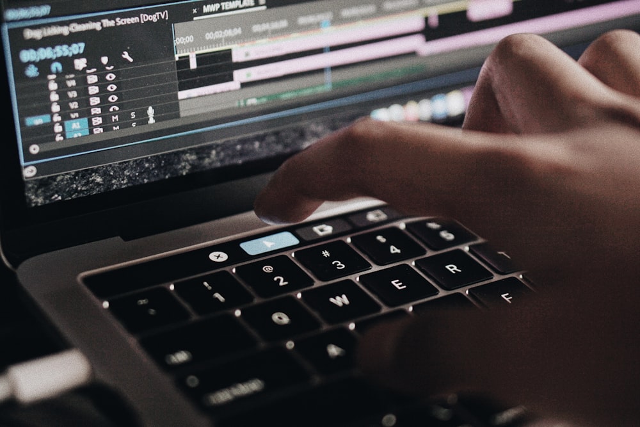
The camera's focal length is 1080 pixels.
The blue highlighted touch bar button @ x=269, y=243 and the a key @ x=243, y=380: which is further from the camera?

blue highlighted touch bar button

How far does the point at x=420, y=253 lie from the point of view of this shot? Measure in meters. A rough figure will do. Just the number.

0.30

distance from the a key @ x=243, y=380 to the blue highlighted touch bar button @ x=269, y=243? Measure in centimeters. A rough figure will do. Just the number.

5

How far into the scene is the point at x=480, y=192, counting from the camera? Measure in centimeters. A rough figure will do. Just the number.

26

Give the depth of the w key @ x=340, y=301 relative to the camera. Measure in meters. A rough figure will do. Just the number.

0.28

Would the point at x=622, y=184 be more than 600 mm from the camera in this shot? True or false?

False

